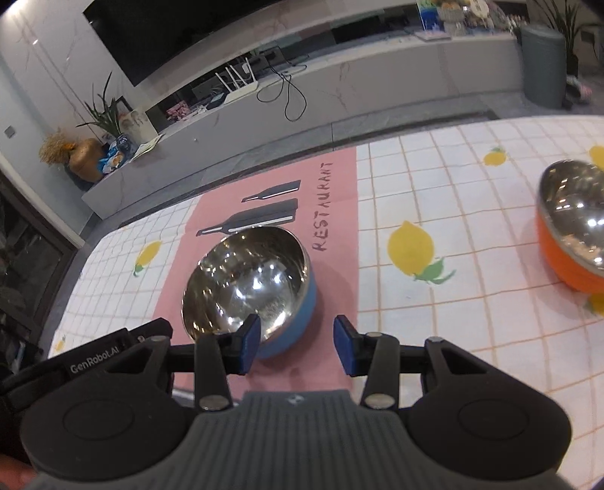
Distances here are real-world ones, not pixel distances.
What is the Euclidean distance between point (x=357, y=160) and point (x=475, y=282)? Round it. 0.24 m
If you stretched a string from point (x=447, y=153) straight to point (x=203, y=128), how long would it be? Round it. 1.36 m
Camera-to-point (x=475, y=282) range? Round it. 0.21 m
Q: distance between point (x=287, y=444) and point (x=382, y=112)? Round it. 1.41 m
Answer this for the image: point (x=287, y=444) closer to the camera than point (x=447, y=153)? Yes
Between point (x=203, y=128) and point (x=86, y=315), what's closest to the camera? Point (x=86, y=315)
Point (x=357, y=160): less than 0.22 m from camera? No
